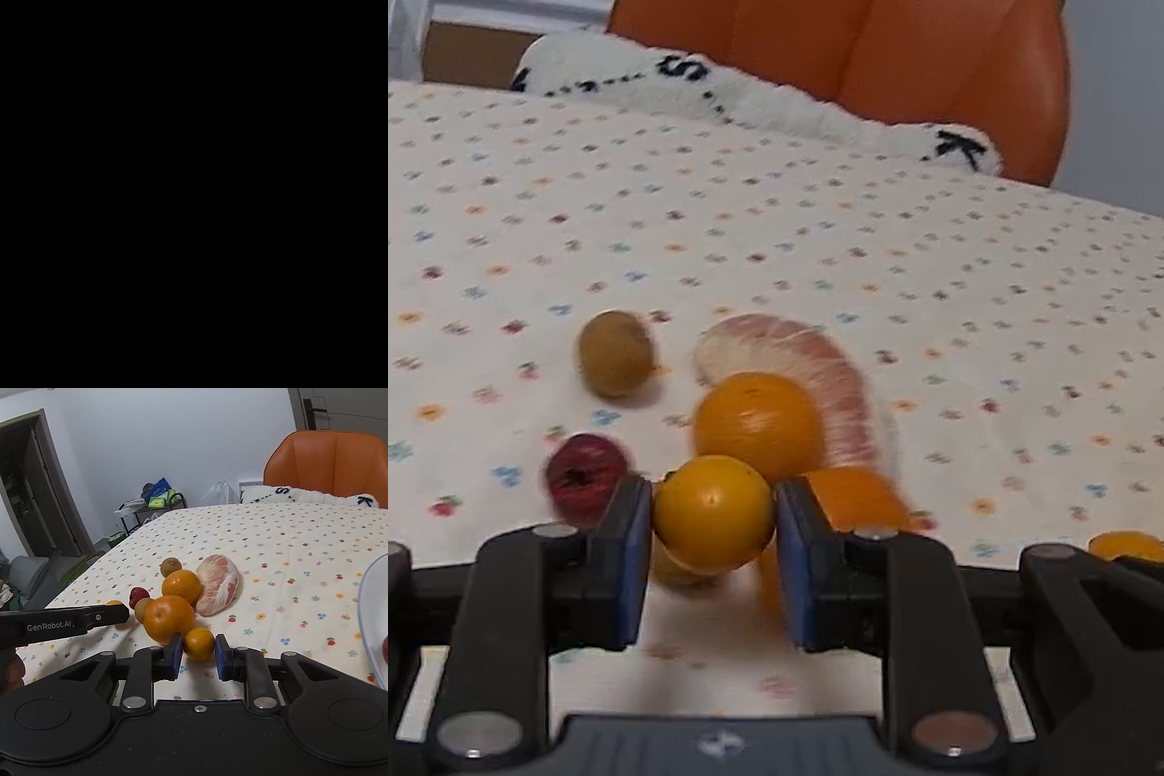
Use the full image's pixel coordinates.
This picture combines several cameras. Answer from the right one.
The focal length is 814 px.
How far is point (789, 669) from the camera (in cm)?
18.5
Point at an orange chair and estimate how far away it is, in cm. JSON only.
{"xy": [848, 45], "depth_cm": 83.1}
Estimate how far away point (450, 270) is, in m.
0.299
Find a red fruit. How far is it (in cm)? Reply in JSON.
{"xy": [584, 477], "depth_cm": 20.2}
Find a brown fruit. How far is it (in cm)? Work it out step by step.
Location: (618, 353)
Edges: (605, 311), (627, 401)
Size in pixels = √((627 − 605)² + (401 − 311)²) = 93 px
Actual size ≈ 2.9 cm
Depth = focal length × actual size / size in pixels = 814 × 2.9 / 93 = 25.4 cm
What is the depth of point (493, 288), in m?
0.296
